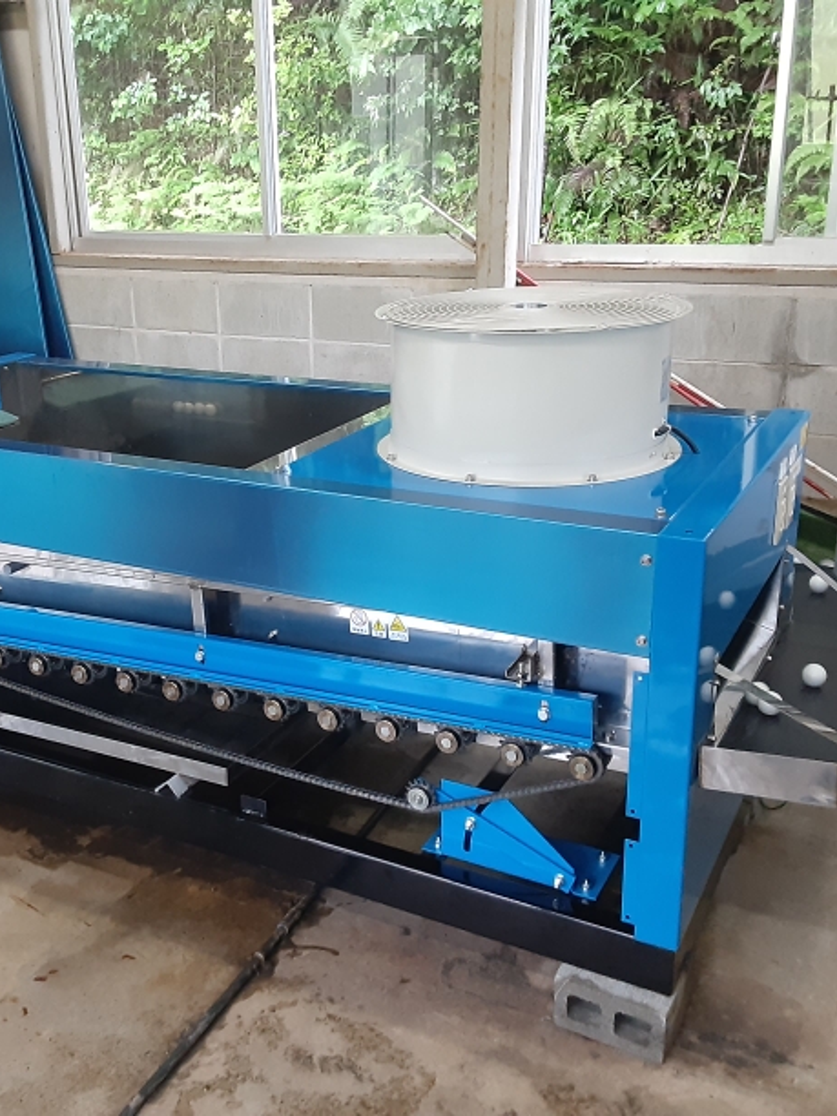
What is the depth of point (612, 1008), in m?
2.010
